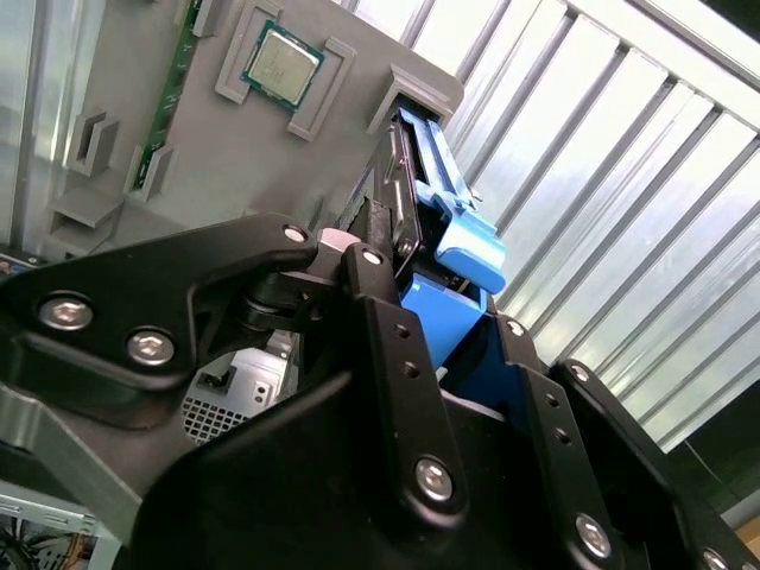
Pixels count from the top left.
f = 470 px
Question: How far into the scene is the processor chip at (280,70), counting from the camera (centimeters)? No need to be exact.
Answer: 27

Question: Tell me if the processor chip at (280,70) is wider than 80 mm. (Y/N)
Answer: N.

